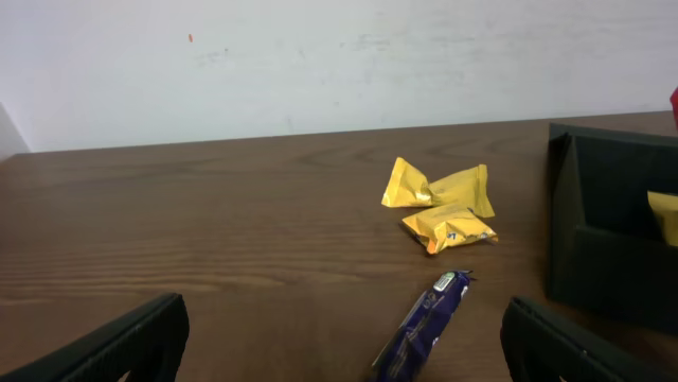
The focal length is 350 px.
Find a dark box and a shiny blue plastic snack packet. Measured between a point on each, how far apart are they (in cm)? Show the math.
Dark box: at (612, 261), depth ≈ 23.9 cm
Shiny blue plastic snack packet: at (400, 360), depth ≈ 21.5 cm
Offset across the image ≈ 16.4 cm
Depth offset = 23.9 − 21.5 = 2.4 cm
Total distance = √(offset across the image² + depth offset²) = √(16.4² + 2.4²) = 16.6 cm
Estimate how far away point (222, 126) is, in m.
0.602
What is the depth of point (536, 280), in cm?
30.5
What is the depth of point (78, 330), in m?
0.282
